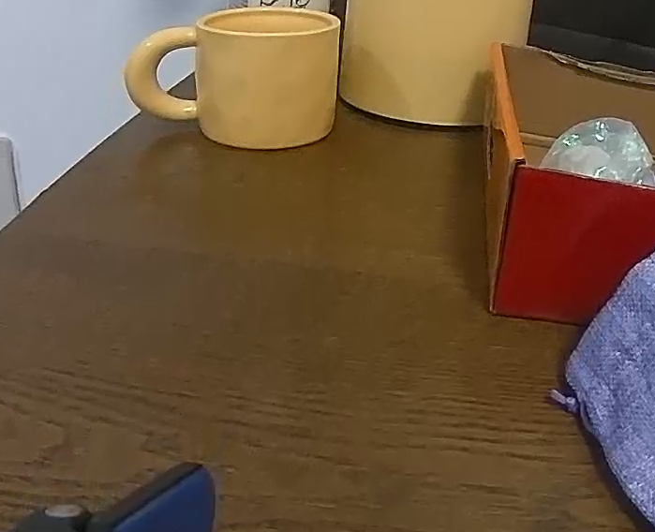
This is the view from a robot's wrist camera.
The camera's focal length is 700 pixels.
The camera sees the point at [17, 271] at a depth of 12.5in.
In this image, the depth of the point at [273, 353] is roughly 10.7in.
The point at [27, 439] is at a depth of 8.9in.
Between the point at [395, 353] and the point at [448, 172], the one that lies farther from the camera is the point at [448, 172].
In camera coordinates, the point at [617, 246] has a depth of 10.4in.
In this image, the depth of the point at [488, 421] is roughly 9.4in.
